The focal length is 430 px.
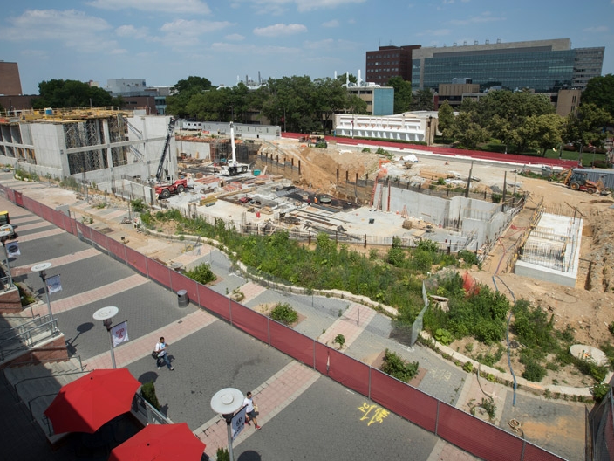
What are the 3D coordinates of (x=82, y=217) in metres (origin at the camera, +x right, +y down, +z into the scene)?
(-16.68, -0.94, 31.74)

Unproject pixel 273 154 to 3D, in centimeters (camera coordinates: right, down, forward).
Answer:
(-475, -1080, 6033)

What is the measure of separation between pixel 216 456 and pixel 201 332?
6652mm

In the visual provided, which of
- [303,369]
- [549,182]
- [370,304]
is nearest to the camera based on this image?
[303,369]

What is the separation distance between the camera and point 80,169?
48.3 meters

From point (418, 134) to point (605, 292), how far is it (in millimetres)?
51963

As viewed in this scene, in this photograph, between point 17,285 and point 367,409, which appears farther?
point 17,285

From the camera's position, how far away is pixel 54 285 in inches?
640

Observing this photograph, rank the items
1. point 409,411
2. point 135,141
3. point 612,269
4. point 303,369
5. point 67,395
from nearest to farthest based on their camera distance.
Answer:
point 67,395, point 409,411, point 303,369, point 612,269, point 135,141

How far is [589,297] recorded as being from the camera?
19.5 metres

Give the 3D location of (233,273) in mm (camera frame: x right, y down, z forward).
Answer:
(-3845, 2252, 22266)

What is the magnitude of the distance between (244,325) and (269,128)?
58.9 m

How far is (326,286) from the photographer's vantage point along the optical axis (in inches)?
801

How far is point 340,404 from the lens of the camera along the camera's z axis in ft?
43.4

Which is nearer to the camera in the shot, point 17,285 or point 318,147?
point 17,285

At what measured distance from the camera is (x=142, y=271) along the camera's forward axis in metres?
22.0

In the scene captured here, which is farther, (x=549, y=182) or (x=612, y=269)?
(x=549, y=182)

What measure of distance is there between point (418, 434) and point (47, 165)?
4880 centimetres

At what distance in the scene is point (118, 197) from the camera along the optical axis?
4020cm

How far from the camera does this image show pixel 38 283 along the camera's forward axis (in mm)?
21259

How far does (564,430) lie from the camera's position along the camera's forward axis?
12438 millimetres

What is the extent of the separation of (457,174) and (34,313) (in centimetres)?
4064

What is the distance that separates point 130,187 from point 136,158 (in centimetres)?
1018
